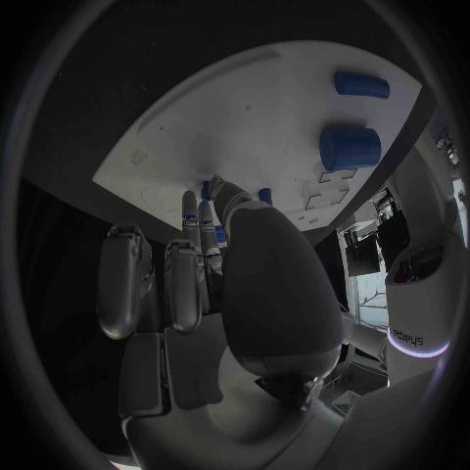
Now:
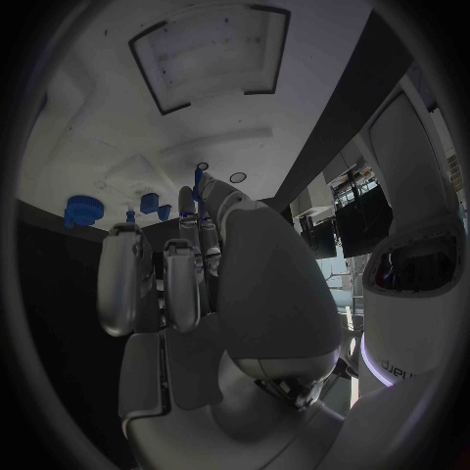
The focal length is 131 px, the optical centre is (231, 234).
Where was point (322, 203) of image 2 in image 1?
[366, 217]
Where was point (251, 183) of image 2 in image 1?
[318, 221]
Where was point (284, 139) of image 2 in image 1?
[339, 203]
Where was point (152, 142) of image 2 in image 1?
[287, 209]
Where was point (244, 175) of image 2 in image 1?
[317, 219]
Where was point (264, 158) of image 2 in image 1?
[328, 211]
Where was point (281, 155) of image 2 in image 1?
[336, 208]
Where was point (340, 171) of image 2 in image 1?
[380, 188]
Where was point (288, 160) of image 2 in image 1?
[339, 209]
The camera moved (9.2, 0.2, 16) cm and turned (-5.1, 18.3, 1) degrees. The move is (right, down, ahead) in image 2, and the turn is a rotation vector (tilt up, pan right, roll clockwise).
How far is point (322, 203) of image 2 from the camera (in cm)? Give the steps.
Same point in image 1: (366, 217)
Lens distortion: too large to triangulate
Estimated depth ≈ 139.1 cm
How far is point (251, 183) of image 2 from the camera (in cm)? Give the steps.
Same point in image 1: (318, 221)
Lens distortion: too large to triangulate
Estimated depth ≈ 19.1 cm
